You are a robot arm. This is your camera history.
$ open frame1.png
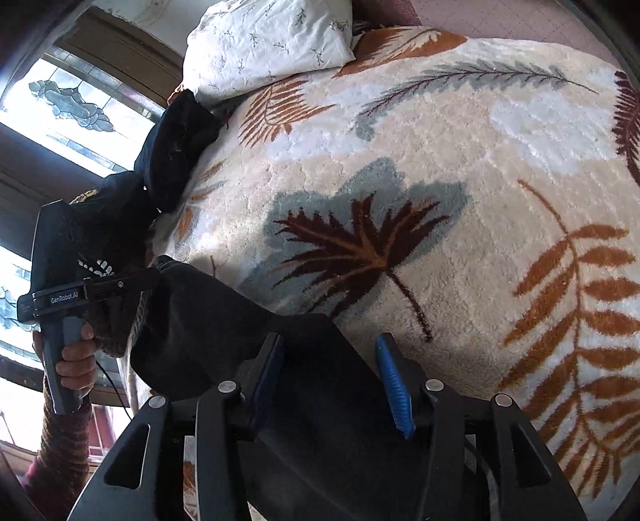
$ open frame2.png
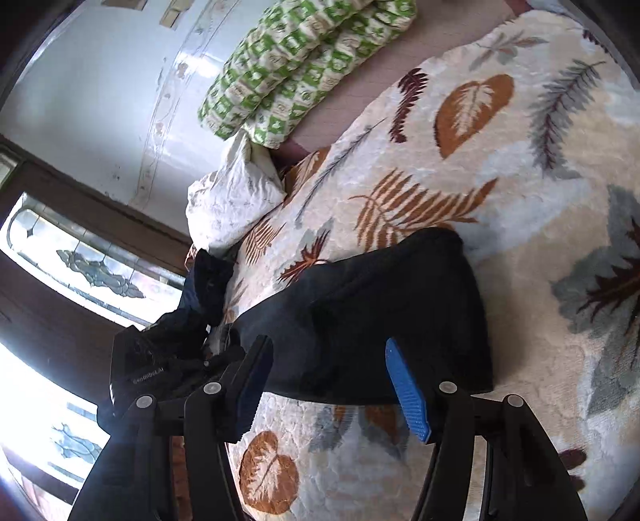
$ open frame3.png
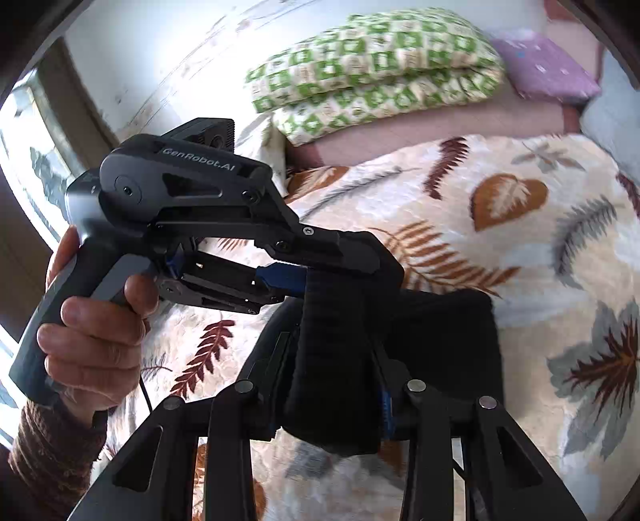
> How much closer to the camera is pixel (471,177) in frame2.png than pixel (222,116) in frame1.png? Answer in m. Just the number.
0.163
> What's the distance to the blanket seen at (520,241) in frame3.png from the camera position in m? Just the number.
0.220
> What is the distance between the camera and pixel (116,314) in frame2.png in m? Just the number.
0.838
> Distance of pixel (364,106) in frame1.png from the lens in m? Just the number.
0.186
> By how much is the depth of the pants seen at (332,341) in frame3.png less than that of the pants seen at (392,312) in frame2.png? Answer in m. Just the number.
0.076
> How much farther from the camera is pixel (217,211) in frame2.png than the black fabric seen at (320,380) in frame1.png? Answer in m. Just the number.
0.482
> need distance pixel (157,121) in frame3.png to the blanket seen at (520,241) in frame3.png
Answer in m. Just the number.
1.338
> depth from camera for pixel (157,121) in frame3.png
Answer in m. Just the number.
0.770
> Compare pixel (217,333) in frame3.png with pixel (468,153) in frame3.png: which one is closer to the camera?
pixel (217,333) in frame3.png
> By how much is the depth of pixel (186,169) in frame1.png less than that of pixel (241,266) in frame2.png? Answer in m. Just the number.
0.263
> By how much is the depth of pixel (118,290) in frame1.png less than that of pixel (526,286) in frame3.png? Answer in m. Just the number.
0.032
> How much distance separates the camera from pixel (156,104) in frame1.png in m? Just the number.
0.631
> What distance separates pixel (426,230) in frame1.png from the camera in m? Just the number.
0.128
